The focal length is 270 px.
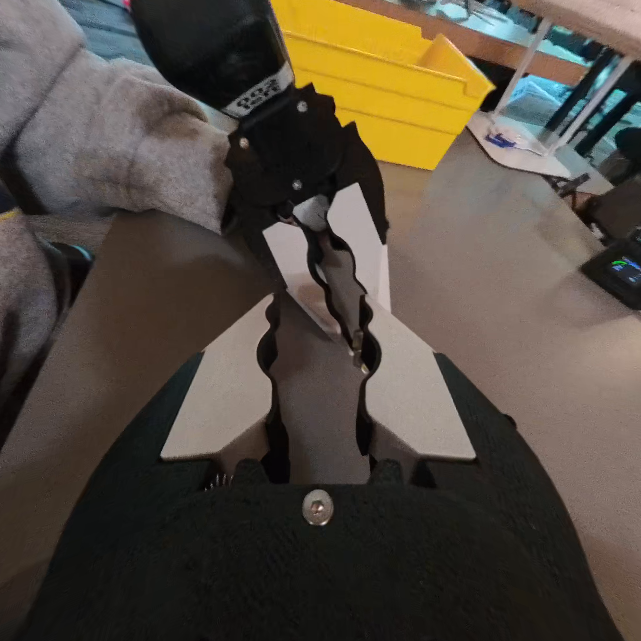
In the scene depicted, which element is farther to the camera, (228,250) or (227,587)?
(228,250)

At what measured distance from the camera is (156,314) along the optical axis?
0.609 feet

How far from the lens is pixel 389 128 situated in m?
0.329

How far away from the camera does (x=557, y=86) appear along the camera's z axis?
3.883 meters

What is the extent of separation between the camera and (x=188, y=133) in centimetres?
20.2

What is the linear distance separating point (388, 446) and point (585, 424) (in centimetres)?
24.0

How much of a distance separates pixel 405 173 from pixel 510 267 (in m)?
0.184

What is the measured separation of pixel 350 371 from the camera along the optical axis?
0.193m

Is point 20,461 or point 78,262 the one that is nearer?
point 20,461

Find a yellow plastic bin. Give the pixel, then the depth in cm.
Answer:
(385, 93), 29.7 cm

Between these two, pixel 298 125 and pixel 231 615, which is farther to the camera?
pixel 298 125

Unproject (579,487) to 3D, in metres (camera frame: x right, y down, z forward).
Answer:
(0.174, 0.112, 0.181)

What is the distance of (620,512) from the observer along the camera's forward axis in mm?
177

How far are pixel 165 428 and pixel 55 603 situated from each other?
0.031m

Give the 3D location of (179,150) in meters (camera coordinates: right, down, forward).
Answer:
(-0.104, -0.126, 0.199)

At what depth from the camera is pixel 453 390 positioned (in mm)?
79

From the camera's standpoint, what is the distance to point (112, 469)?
60mm

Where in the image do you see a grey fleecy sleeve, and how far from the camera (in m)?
(86, 132), 0.199 m

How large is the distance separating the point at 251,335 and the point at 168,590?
0.072 m
